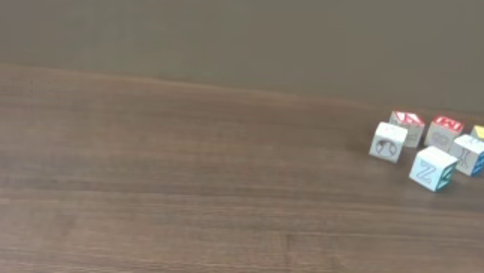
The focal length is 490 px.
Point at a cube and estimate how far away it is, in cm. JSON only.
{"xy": [433, 167], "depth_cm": 46.9}
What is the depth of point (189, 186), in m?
0.428
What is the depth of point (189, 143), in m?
0.492
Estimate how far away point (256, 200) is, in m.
0.426
